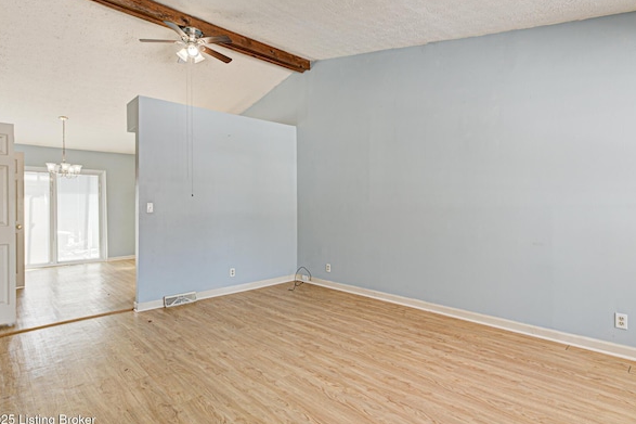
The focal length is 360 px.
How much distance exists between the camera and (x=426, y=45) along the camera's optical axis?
13.9 ft

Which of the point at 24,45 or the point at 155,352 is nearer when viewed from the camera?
the point at 155,352

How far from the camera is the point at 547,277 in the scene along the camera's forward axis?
3397mm

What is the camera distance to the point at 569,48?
3.21m

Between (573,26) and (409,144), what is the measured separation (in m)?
1.91

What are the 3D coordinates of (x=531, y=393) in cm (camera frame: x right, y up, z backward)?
(146, -124, -245)

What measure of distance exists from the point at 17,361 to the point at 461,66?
5.03 m

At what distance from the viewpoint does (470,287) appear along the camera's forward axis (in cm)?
392

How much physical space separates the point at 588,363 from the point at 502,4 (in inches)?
121

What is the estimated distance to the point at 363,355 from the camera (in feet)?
10.1

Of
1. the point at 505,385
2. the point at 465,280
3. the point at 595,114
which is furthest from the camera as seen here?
the point at 465,280

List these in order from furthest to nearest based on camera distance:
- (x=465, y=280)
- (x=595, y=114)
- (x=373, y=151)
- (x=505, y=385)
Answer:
(x=373, y=151)
(x=465, y=280)
(x=595, y=114)
(x=505, y=385)

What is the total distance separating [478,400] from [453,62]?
3395mm

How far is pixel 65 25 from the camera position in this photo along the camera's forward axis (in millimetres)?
3900

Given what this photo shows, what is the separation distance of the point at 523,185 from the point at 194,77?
15.4ft

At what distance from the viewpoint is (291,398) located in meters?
2.41

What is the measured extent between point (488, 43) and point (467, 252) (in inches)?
87.4

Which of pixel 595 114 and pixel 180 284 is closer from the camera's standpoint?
pixel 595 114

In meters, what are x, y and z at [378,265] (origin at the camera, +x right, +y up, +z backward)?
(0.81, -0.71, -4.80)

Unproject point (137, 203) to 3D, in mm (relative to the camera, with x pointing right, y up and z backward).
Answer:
(-2171, 105, -4327)

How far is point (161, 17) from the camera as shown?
154 inches

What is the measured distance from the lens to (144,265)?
4.35 meters

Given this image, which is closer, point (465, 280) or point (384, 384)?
point (384, 384)
